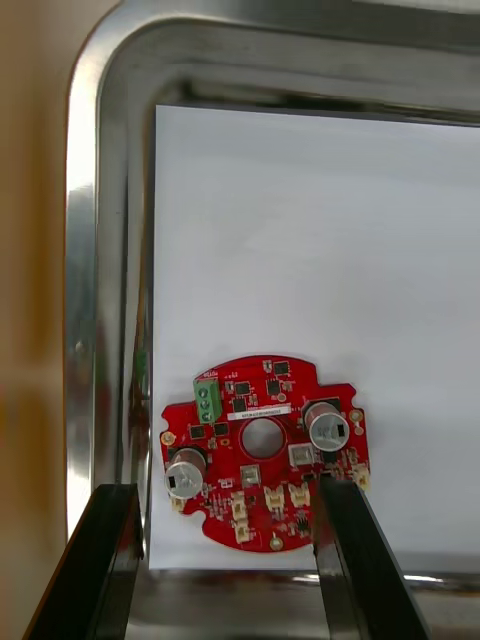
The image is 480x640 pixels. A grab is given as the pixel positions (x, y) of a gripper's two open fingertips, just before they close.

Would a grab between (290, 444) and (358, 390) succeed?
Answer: Yes

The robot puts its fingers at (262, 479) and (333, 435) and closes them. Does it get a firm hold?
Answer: No

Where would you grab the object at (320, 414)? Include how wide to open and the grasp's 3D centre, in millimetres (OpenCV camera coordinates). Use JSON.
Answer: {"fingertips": [[282, 431], [367, 404]], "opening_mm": 38, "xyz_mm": [40, 46, 166]}

